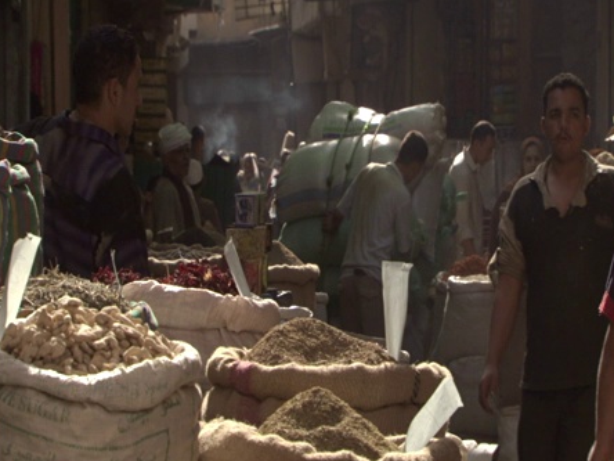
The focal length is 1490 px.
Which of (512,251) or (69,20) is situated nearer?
(512,251)

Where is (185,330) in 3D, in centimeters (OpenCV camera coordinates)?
(-32, 26, 390)

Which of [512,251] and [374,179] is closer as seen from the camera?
[512,251]

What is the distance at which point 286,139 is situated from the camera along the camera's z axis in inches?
606

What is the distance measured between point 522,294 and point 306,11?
8.33 m

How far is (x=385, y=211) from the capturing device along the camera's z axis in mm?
8261

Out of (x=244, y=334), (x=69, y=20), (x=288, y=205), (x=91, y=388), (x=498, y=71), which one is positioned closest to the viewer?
(x=91, y=388)

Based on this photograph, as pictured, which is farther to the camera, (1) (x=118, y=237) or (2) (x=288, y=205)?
(2) (x=288, y=205)

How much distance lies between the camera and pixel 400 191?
27.3ft

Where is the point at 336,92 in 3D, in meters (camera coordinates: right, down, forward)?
(0.25, -1.16, 12.52)

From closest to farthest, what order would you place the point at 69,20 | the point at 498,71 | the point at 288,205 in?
the point at 69,20, the point at 288,205, the point at 498,71

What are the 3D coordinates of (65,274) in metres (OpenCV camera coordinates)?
(-0.60, 0.11, 3.71)

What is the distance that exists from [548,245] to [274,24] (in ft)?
69.7

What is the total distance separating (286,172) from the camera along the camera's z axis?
9.83 meters

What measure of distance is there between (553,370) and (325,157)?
17.2 feet

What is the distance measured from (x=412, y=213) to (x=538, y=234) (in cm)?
376

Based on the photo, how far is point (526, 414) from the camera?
4.67 metres

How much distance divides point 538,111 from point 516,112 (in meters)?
0.63

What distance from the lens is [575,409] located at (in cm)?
461

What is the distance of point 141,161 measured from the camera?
10.7 m

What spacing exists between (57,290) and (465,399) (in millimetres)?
3591

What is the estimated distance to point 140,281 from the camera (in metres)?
3.92

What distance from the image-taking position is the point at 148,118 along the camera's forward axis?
11472mm
